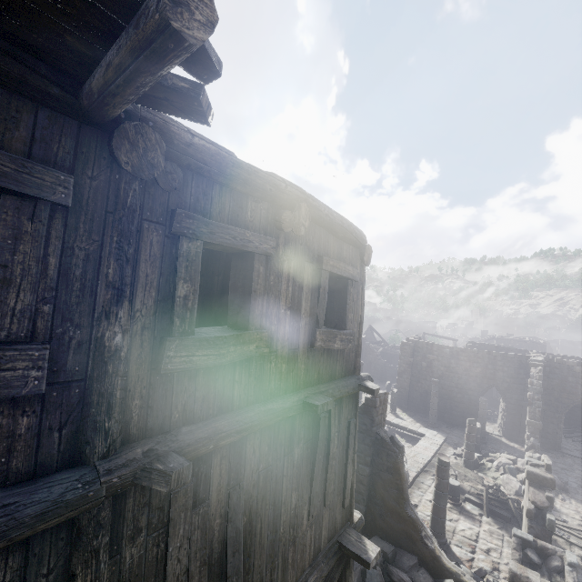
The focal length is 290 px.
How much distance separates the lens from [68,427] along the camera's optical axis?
2.05 m

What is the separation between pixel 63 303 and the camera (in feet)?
6.59

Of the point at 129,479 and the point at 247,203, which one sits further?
the point at 247,203

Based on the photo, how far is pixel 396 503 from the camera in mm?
10273

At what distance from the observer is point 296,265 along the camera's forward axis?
13.3ft

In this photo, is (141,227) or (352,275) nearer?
(141,227)

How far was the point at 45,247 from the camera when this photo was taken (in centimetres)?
194

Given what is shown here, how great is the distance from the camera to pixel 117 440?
2.27 meters

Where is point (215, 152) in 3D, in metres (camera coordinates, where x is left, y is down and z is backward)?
(0.75, -1.39, -2.91)

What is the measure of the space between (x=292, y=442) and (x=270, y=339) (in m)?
1.55

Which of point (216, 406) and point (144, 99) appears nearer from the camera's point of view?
point (144, 99)

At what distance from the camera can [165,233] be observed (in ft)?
8.51

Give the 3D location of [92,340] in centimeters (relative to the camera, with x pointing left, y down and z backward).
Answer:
(147, 37, -215)

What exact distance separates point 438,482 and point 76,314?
1469 centimetres

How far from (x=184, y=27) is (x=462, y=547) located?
17.2m

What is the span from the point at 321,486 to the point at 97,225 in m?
4.90

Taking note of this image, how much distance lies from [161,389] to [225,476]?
128 cm

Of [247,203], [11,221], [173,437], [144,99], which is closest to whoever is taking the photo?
[11,221]

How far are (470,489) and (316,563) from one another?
15933 millimetres

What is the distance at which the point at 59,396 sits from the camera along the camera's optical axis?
201cm

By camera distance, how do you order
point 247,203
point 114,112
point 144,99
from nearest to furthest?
point 114,112, point 144,99, point 247,203

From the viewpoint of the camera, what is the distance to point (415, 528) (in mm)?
9805

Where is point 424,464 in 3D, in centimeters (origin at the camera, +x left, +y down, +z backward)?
(-800, 1040, -1747)
